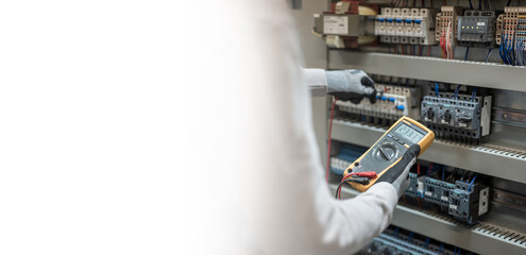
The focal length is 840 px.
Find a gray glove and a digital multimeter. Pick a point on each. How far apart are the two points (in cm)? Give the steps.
Gray glove: pixel (401, 170), depth ≈ 159.9 cm
Digital multimeter: pixel (391, 150), depth ≈ 169.0 cm
Offset across the image ≈ 3.6 cm
Depth offset = 169.0 - 159.9 = 9.1 cm
Distance = sqrt(offset across the image^2 + depth offset^2) = sqrt(3.6^2 + 9.1^2) = 9.8 cm
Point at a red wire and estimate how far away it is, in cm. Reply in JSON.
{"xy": [329, 139], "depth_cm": 209.2}
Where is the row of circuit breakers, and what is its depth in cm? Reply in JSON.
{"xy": [433, 186], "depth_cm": 191.0}
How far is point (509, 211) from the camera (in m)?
1.883
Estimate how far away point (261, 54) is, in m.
1.175
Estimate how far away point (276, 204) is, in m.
1.225
